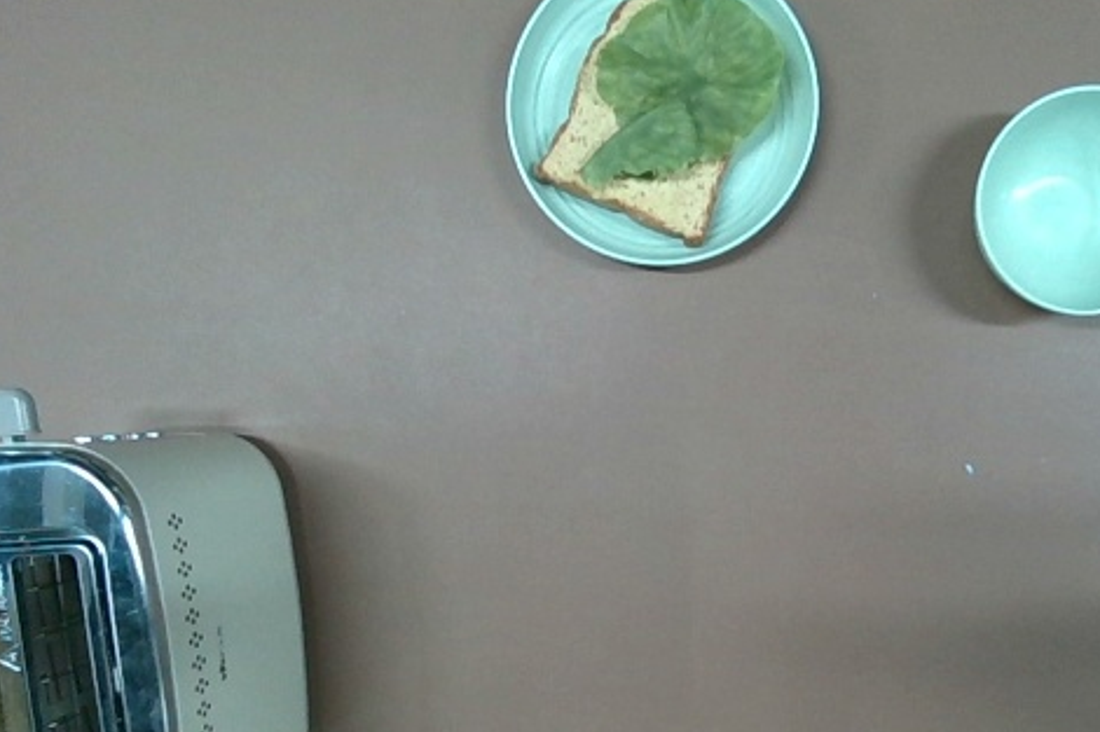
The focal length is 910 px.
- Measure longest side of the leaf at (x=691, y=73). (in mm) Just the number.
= 150
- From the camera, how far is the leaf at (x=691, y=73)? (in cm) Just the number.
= 56.8
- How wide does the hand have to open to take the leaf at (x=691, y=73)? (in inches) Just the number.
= 4.0
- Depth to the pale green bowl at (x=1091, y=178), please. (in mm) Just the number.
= 577
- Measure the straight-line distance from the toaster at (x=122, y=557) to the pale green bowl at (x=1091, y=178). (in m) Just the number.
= 0.610
